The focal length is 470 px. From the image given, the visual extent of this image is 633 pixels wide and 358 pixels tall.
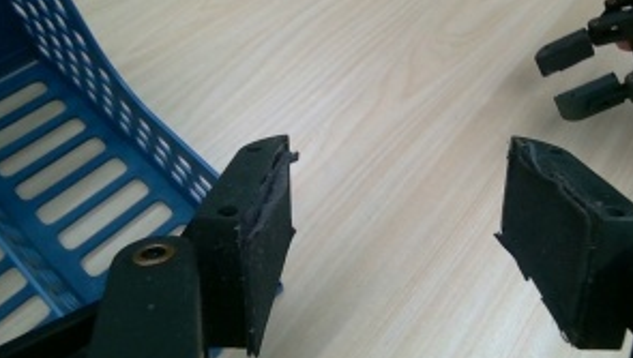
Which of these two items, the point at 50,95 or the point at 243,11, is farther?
the point at 243,11

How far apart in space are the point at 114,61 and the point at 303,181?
18.3 centimetres

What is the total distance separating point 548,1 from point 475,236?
0.935ft

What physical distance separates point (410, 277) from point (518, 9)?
0.988 ft

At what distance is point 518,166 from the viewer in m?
0.094

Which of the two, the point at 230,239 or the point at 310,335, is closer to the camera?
the point at 230,239

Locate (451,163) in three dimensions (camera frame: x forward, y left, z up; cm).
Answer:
(34.2, -10.2, 1.1)

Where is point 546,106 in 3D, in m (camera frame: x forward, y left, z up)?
(0.375, -0.195, 0.062)

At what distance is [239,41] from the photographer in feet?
1.291

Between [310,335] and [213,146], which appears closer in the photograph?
[310,335]

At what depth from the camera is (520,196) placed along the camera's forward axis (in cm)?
9.3

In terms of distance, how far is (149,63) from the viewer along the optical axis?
0.377 m

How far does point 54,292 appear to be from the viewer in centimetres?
24.2

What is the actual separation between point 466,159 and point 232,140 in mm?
175

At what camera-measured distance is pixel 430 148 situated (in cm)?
34.8

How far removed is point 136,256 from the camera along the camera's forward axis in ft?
0.238

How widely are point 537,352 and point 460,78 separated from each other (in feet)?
0.726

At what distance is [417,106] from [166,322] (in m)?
0.334

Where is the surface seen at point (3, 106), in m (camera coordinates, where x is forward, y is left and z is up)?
(0.350, 0.222, 0.053)

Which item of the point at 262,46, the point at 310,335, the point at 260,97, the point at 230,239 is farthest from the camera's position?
the point at 262,46

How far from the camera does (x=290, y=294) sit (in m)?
0.291

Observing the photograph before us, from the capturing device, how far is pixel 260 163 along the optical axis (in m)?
0.093

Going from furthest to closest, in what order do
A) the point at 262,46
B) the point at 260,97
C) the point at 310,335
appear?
the point at 262,46 → the point at 260,97 → the point at 310,335
